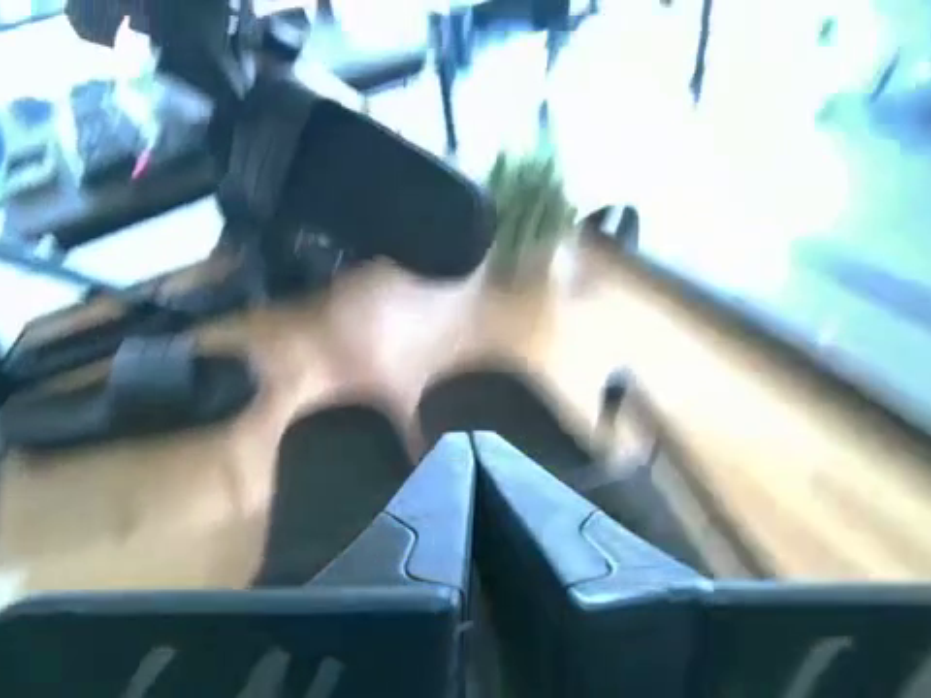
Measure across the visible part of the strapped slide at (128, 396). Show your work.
True span ≈ 9.4 cm
Opposite edges: (120, 345), (134, 435)
Span in the image = √((134 − 120)² + (435 − 345)²) = 91 px
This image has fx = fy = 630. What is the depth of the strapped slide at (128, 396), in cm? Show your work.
Distance from the camera = focal length × true span / span in the image = 630 × 9.4 / 91 = 65.1 cm
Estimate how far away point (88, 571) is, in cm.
51.7
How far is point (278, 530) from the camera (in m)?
0.317
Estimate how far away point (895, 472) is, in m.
0.479
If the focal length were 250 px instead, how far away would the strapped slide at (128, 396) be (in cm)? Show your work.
Distance from the camera = focal length × true span / span in the image = 250 × 9.4 / 91 = 25.8 cm
